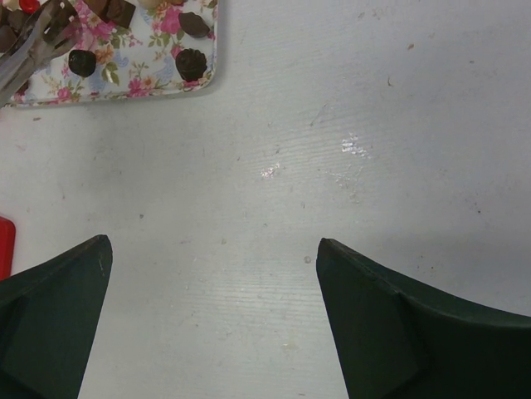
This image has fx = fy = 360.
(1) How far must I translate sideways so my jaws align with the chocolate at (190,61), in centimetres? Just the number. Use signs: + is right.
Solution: -2.4
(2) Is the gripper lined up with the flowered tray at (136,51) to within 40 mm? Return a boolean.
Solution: false
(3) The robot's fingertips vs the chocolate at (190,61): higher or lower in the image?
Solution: lower
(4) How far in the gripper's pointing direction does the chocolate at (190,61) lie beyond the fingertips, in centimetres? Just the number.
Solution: 22.5
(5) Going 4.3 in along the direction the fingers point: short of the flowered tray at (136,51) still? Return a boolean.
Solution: true
